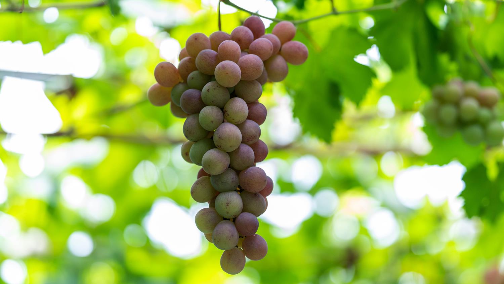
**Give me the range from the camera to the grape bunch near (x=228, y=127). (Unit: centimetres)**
That's 46.2 cm.

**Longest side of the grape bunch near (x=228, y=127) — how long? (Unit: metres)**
Roughly 0.200 m.

